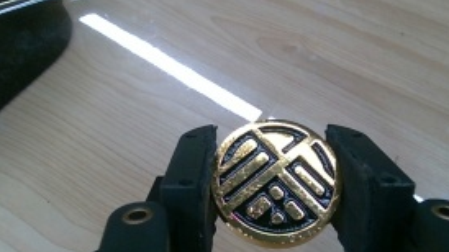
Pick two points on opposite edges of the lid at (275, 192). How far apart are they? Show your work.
Physical size ≈ 3.2 cm
Edge pixels: (275, 120), (275, 246)
Apparent size = 246 - 120 = 126 px
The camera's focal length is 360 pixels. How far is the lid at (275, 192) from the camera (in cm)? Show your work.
Depth = focal length × physical size / apparent size = 360 × 3.2 / 126 = 9.1 cm
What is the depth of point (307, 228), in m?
0.081
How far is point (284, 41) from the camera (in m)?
0.242
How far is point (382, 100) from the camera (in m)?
0.216
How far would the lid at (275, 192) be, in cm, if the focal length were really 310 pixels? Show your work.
Depth = focal length × physical size / apparent size = 310 × 3.2 / 126 = 7.9 cm
